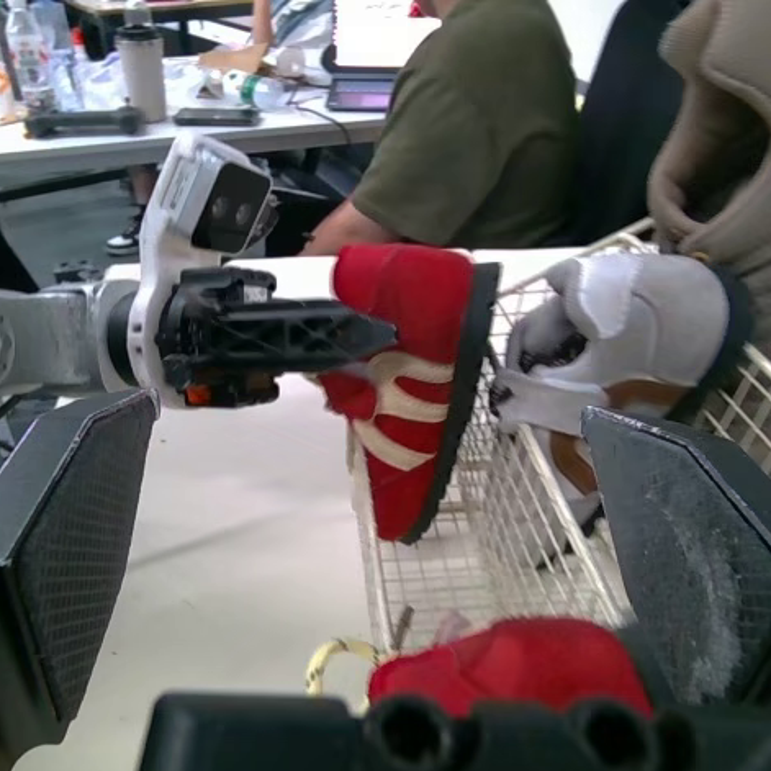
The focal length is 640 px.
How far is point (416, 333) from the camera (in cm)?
25.6
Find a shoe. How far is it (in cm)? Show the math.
Position in the image: (406, 401)
Edges: (318, 379), (472, 404)
Size in the image = sqrt((472 - 318)^2 + (404 - 379)^2) = 156 px
Physical size: about 6.7 cm
Distance = focal length * physical size / size in the image = 640 * 6.7 / 156 = 27.5 cm
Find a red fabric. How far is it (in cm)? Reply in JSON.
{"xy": [555, 663], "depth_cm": 13.5}
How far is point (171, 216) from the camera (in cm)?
28.1
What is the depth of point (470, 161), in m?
0.810
